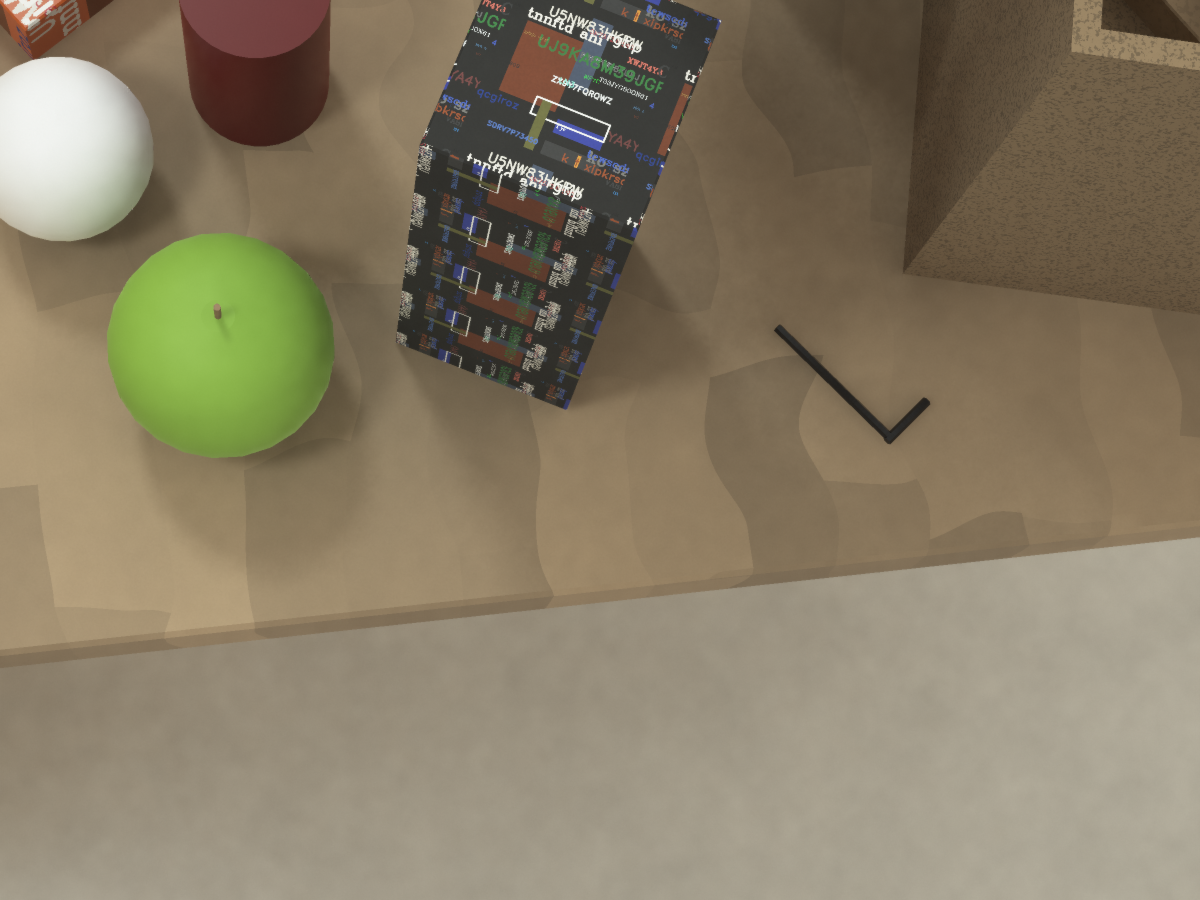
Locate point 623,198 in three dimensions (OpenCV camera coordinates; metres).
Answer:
(0.007, -0.075, 0.731)

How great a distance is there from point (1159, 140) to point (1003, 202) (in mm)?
80

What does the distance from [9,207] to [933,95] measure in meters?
0.35

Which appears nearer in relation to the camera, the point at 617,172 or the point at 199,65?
the point at 617,172

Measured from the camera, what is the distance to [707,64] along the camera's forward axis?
3.187 ft

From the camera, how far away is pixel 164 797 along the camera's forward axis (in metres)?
1.77

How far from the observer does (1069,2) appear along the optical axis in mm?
757

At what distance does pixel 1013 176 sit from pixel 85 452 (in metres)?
0.35

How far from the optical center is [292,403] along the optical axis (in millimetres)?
864

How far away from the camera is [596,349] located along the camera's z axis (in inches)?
36.94

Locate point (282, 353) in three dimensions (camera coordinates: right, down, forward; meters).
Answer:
(-0.110, -0.033, 0.854)

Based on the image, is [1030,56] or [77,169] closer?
[1030,56]

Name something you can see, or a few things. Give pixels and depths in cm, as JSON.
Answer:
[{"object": "ball", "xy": [70, 149], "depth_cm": 86.7}, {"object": "box", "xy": [542, 181], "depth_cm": 72.9}]

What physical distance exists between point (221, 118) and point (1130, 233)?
1.111 feet

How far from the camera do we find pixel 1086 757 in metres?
1.85

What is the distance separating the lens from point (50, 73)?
0.88 metres

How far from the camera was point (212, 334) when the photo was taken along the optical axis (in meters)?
0.85

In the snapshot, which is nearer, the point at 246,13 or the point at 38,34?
the point at 246,13
